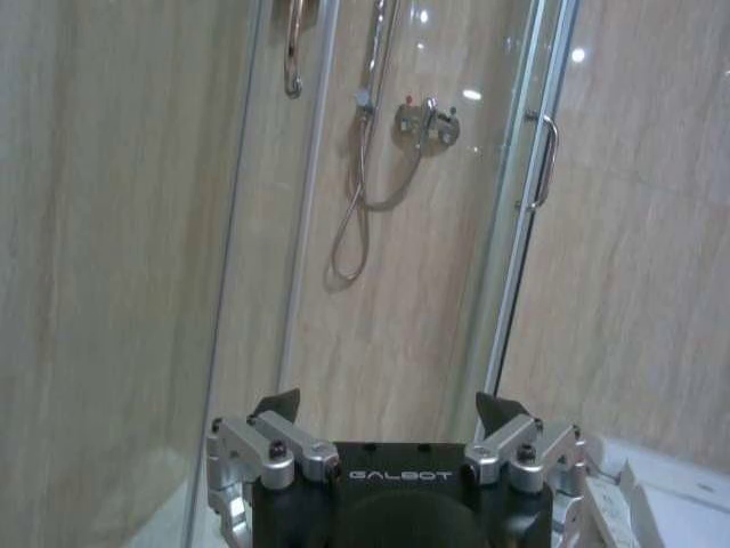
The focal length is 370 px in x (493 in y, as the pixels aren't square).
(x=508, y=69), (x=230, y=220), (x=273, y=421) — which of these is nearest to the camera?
(x=273, y=421)

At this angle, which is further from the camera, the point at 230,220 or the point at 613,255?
the point at 613,255

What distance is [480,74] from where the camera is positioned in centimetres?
119.5

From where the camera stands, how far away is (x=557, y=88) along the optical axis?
78.8cm

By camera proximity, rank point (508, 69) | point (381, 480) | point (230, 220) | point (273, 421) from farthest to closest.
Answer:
point (508, 69), point (230, 220), point (273, 421), point (381, 480)

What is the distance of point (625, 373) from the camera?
119.8cm

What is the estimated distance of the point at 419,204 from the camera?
4.034ft

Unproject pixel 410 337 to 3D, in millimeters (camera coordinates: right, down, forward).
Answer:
(132, 152, 1247)

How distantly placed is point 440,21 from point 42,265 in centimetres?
113.9

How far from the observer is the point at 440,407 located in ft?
4.08

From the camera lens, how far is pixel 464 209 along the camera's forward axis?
1.21m

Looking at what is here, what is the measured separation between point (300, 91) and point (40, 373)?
19.90 inches

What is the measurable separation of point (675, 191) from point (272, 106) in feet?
4.19

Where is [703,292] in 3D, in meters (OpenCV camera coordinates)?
(1.048, 0.039, 1.170)

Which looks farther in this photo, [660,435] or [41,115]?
[660,435]

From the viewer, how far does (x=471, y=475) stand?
5.45 inches

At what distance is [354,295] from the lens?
1263 millimetres

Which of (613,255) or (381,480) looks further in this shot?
(613,255)

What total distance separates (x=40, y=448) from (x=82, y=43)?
45.7cm

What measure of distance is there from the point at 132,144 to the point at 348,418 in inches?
36.63

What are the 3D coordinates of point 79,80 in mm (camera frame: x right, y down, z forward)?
(-421, -212, 536)

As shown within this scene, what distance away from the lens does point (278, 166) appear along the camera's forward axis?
49.0 cm

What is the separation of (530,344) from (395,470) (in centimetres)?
120.3
